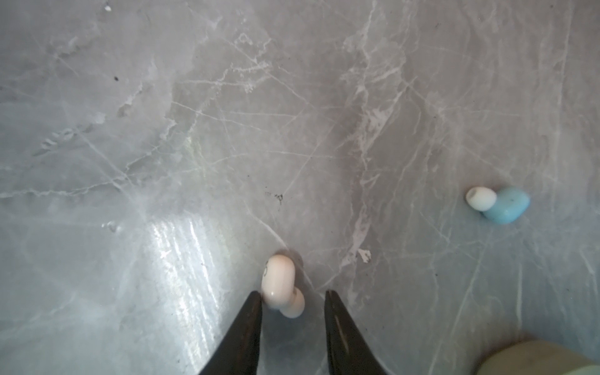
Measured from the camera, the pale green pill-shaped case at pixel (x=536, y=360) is 9.8 cm away.
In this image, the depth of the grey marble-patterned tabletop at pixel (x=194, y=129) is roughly 10.9 cm.
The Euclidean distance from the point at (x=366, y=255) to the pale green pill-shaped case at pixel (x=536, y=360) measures 8.7 cm.
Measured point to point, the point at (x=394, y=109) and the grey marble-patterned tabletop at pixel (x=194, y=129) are 11.1 cm apart.
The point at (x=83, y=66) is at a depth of 10.7 cm.
